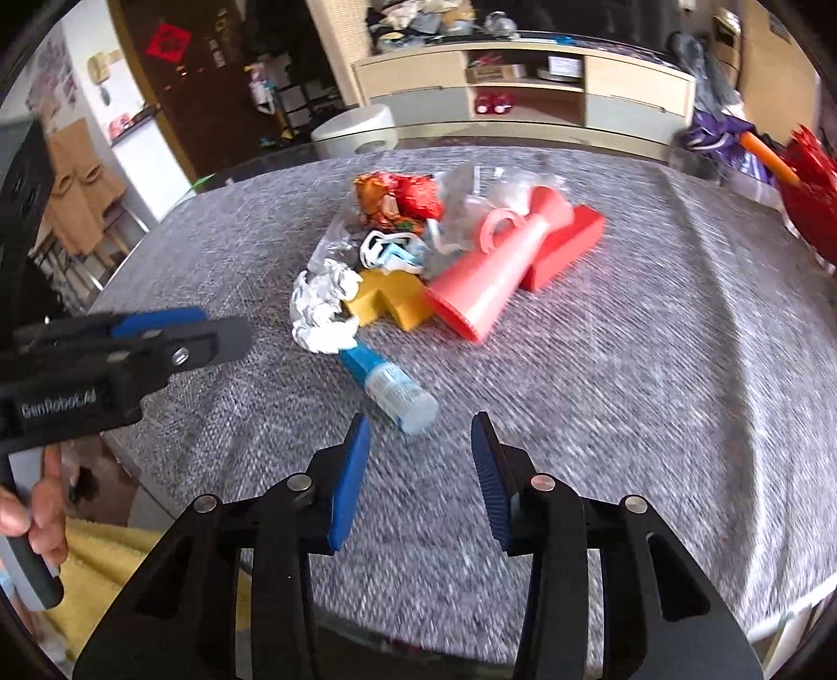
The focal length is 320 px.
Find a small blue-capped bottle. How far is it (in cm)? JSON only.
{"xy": [390, 385], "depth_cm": 13.9}
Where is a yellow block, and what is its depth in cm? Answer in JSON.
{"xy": [390, 298], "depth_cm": 16.6}
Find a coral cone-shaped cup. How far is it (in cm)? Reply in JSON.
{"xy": [497, 280], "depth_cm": 14.3}
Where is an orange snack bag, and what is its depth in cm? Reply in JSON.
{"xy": [403, 199], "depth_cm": 18.0}
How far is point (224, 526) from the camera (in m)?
0.061
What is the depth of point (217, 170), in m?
1.547
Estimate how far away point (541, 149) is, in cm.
27.9
